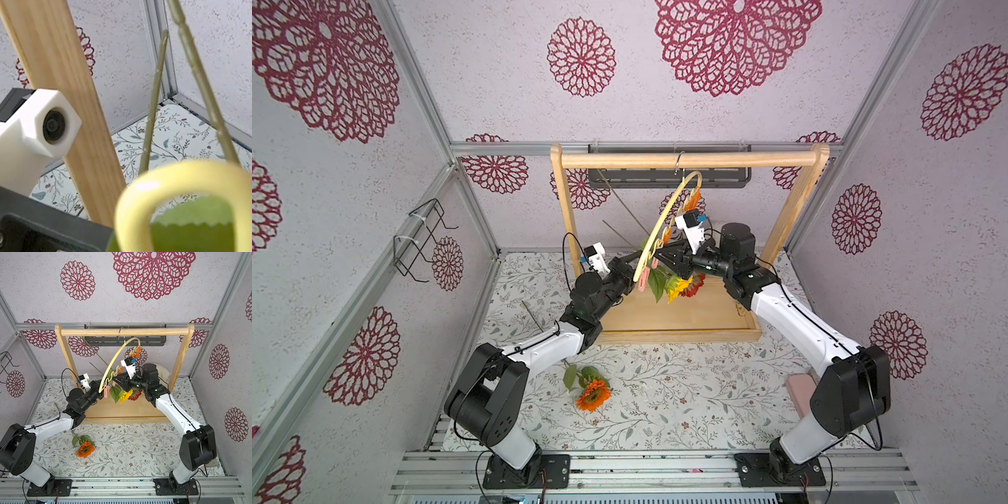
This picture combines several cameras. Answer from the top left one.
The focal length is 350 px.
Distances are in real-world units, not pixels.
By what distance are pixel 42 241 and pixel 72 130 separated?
7.5 centimetres

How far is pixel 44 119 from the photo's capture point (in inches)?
8.07

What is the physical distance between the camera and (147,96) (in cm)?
86.8

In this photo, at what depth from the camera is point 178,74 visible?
82.2 cm

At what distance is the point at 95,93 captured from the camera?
0.293 metres

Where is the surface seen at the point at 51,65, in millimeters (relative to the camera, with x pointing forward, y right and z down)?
(265, -58, -43)

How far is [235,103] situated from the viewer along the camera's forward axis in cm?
67.8

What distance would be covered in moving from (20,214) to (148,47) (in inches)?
27.58

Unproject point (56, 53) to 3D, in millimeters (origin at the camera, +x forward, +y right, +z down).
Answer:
(263, -53, -51)

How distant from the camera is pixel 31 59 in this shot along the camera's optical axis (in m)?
0.256

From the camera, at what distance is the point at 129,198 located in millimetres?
72

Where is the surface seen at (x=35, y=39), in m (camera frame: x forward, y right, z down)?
(0.251, -0.067, -0.059)

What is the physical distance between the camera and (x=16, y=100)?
8.80 inches

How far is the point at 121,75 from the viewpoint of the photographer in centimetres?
80.7

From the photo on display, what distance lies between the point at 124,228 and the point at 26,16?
204mm
